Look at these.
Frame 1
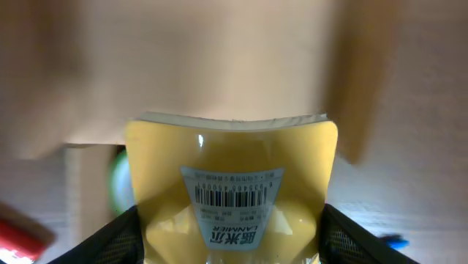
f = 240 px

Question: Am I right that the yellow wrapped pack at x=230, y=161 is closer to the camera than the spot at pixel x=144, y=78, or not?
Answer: yes

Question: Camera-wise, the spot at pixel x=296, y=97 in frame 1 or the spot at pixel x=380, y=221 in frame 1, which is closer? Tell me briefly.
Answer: The spot at pixel x=296, y=97 in frame 1 sits closer.

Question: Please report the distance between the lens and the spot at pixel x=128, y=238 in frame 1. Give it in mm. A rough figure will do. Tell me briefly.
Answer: Depth: 78 millimeters.

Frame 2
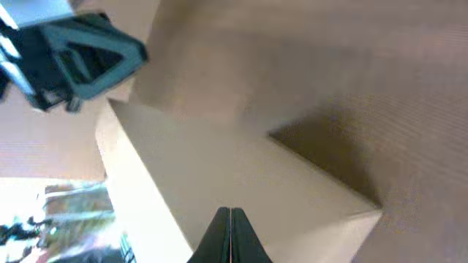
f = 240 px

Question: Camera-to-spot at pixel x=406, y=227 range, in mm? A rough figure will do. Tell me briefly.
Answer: It's 231 millimeters away.

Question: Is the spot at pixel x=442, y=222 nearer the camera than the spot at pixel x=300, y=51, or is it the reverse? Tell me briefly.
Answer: The spot at pixel x=442, y=222, I think.

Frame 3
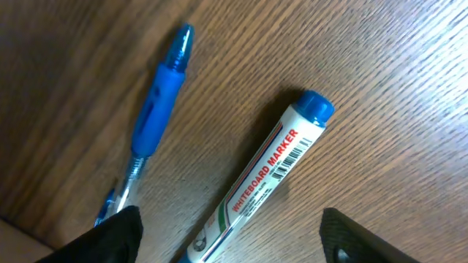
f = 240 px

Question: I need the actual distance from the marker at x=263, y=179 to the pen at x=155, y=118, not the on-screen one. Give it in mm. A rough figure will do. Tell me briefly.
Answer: Somewhere around 50 millimeters.

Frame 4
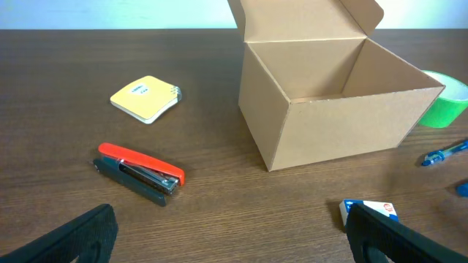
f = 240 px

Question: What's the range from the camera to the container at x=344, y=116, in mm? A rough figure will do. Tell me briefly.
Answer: Approximately 248 millimeters.

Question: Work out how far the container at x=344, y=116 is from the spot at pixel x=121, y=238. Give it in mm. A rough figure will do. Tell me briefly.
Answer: My estimate is 250 millimeters.

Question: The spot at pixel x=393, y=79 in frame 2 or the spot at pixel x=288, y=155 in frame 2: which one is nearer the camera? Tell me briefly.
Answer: The spot at pixel x=393, y=79 in frame 2, it seems.

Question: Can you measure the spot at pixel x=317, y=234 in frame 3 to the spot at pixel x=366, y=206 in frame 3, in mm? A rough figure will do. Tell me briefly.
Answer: They're about 28 millimeters apart.

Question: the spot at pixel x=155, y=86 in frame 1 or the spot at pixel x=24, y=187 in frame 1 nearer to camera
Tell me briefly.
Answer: Pretty sure it's the spot at pixel x=155, y=86 in frame 1.

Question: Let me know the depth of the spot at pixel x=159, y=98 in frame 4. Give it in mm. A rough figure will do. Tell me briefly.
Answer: 343 millimeters, roughly.

